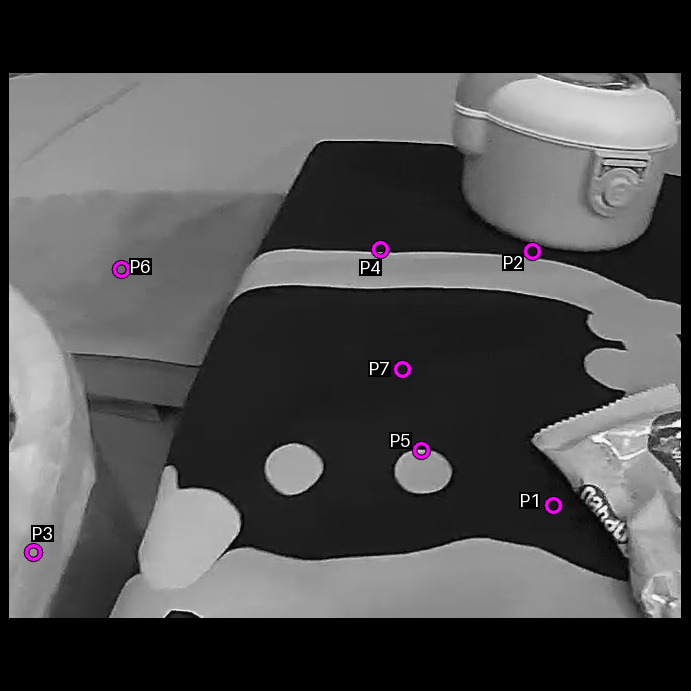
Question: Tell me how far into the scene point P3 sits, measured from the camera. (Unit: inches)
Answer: 6.9 inches

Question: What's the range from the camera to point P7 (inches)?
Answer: 9.2 inches

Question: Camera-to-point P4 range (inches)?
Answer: 11.8 inches

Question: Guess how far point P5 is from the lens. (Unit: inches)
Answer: 8.0 inches

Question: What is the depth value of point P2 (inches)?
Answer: 11.6 inches

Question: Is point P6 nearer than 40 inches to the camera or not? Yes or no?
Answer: yes

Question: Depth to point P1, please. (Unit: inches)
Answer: 7.2 inches

